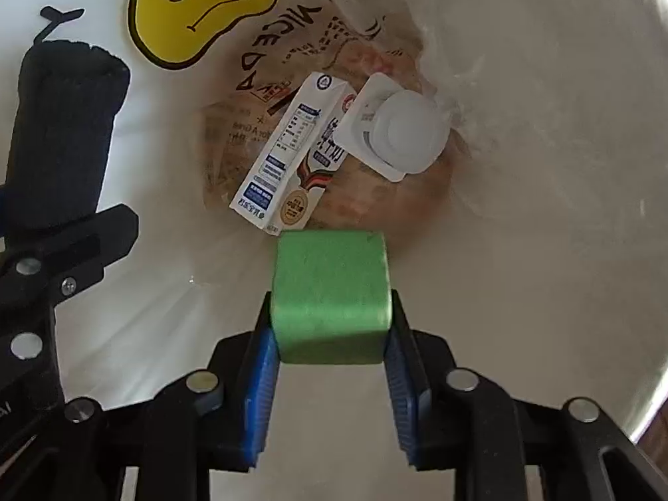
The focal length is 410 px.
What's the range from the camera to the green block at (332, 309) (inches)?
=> The green block at (332, 309) sits about 3.8 inches away.
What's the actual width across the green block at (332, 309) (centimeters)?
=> Approximately 2.9 centimeters.
